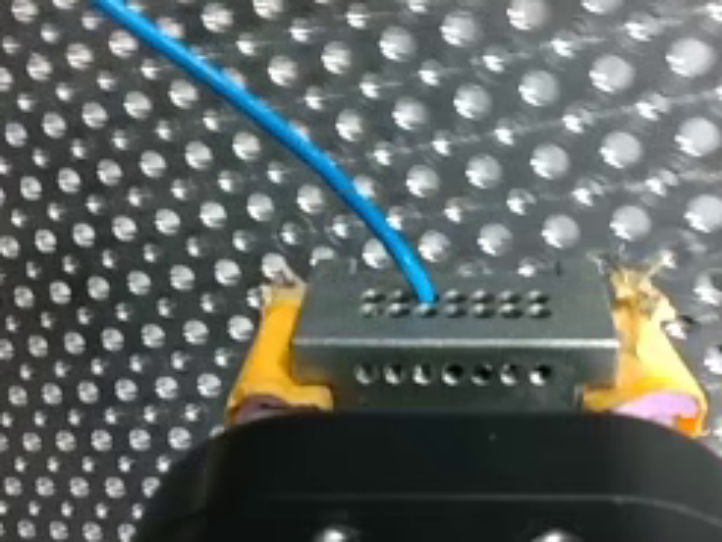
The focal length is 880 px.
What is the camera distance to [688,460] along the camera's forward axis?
0.083 metres

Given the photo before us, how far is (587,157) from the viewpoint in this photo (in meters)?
0.235

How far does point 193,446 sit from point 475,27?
191 millimetres

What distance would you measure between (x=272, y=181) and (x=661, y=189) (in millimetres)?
124

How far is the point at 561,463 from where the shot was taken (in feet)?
0.268

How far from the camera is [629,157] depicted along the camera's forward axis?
0.229 m

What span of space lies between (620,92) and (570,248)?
1.80 inches

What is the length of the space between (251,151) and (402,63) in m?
0.064

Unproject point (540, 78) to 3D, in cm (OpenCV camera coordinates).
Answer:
(4.9, -5.2, 23.5)

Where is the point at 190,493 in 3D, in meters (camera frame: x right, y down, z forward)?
(-0.016, 0.021, 0.085)

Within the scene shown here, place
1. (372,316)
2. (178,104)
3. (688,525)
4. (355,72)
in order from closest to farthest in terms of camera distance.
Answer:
(688,525) < (372,316) < (355,72) < (178,104)

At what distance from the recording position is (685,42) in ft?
0.703

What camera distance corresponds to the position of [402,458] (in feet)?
0.278

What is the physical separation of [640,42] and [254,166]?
0.129 meters

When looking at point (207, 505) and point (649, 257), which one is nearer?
point (207, 505)

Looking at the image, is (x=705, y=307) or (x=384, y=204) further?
(x=384, y=204)

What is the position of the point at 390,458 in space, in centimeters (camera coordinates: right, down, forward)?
(0.3, 1.8, 8.5)

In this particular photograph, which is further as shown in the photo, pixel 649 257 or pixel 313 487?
pixel 649 257

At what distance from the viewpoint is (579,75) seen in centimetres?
23.0

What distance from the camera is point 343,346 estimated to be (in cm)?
12.0

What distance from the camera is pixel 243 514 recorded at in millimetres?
80

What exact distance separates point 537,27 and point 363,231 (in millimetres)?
83

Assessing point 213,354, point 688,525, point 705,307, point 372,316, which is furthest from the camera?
point 213,354
